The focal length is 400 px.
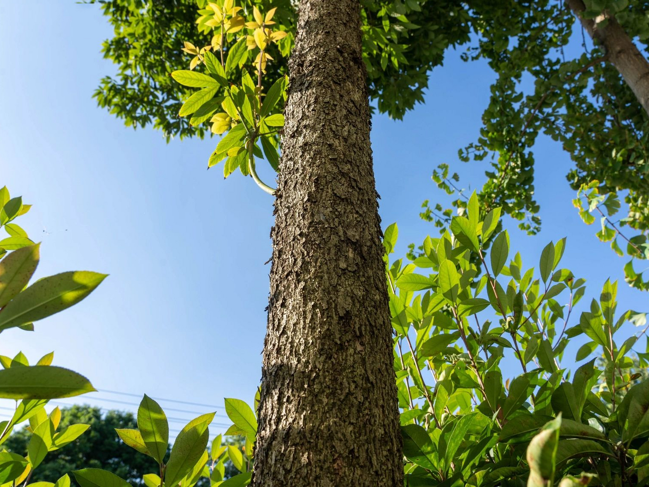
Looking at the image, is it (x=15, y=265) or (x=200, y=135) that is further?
(x=200, y=135)

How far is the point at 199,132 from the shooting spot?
4.49 meters

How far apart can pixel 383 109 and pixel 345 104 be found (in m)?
3.24

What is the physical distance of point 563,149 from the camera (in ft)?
12.9

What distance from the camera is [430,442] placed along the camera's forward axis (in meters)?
0.57

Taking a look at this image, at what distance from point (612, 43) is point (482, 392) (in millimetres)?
3339

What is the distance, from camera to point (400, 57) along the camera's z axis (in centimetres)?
252

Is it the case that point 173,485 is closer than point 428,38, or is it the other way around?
point 173,485

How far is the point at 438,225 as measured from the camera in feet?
12.8

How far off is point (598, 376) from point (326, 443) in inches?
19.4

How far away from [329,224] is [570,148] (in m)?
4.02

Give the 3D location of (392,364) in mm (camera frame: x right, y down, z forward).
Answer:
(101, 179, 594)

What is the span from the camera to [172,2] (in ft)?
13.2

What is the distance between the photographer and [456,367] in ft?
2.48

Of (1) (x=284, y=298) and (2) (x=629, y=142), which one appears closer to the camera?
(1) (x=284, y=298)

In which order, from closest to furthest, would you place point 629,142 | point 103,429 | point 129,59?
point 629,142, point 129,59, point 103,429

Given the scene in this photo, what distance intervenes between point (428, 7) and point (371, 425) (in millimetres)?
4080

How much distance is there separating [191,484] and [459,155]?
3771 millimetres

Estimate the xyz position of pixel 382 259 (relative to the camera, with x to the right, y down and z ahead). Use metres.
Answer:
(0.10, 0.03, 0.70)

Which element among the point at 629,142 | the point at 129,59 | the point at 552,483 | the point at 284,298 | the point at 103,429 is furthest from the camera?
the point at 103,429

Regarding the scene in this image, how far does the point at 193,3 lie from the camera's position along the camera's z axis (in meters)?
4.07

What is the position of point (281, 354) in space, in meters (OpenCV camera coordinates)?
(-0.06, 0.15, 0.56)

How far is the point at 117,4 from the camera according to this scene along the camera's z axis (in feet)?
13.7
